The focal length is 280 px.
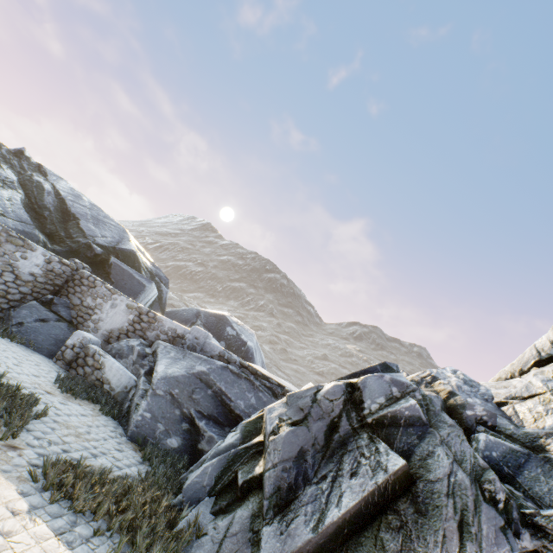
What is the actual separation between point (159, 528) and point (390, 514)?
3.39 metres

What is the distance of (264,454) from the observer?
199 inches

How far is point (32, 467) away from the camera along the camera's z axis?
4270 mm

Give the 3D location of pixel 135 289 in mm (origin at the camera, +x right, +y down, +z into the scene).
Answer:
(-7225, 641, 14141)

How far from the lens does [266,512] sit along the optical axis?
4156 millimetres

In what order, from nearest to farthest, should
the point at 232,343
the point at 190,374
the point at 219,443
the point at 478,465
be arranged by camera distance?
the point at 478,465 → the point at 219,443 → the point at 190,374 → the point at 232,343

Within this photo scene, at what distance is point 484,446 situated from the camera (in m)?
4.38

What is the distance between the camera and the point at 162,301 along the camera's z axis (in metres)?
19.4

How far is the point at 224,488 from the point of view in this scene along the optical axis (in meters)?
5.10

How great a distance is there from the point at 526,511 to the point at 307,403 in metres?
3.23

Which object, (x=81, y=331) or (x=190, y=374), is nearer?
(x=190, y=374)

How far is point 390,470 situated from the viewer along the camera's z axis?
3.91 meters

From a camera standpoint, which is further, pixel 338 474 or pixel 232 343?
pixel 232 343

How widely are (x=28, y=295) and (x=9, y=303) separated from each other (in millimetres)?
590

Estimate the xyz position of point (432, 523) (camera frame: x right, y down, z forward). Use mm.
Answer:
(1985, 3140, 3520)

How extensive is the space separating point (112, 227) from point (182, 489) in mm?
16067

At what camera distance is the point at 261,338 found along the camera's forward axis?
59031mm

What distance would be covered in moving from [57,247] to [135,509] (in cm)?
1305

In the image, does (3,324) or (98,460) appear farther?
(3,324)

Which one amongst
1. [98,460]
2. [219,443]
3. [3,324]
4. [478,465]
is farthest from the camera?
[3,324]

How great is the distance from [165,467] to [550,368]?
8.14 meters

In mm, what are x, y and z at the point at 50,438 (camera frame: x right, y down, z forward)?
(-4255, 3051, 5207)

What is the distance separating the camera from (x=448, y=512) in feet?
11.5
